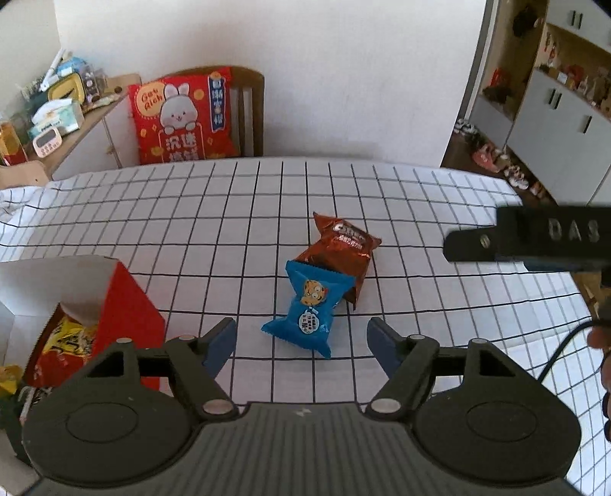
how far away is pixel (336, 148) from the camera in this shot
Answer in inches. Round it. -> around 44 inches
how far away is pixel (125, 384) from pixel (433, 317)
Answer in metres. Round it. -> around 0.30 metres
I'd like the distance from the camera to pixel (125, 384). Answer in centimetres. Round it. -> around 6 centimetres
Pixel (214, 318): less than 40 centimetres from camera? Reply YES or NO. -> YES
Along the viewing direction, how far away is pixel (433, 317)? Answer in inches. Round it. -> around 11 inches
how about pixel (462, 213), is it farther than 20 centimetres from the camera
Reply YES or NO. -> YES
